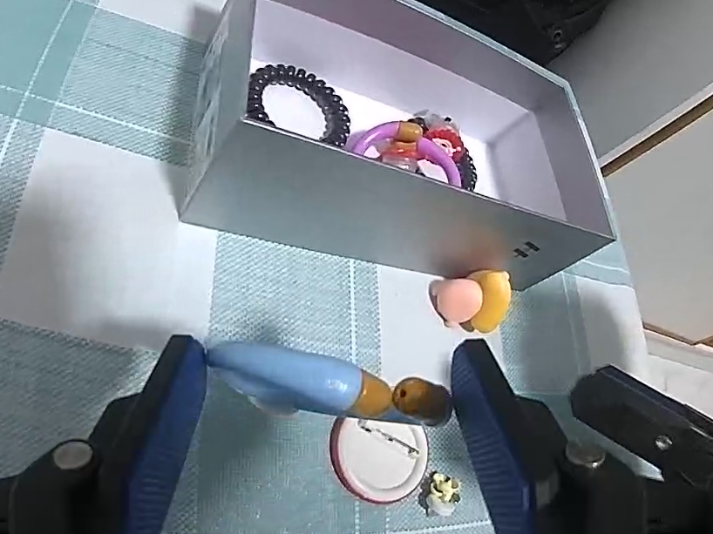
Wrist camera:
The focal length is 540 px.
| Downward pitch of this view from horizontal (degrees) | 50 |
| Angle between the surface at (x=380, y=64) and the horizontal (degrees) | 84 |
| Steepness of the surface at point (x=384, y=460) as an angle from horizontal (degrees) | 1 |
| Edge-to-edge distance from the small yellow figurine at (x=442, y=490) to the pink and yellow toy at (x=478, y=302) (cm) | 6.7 |
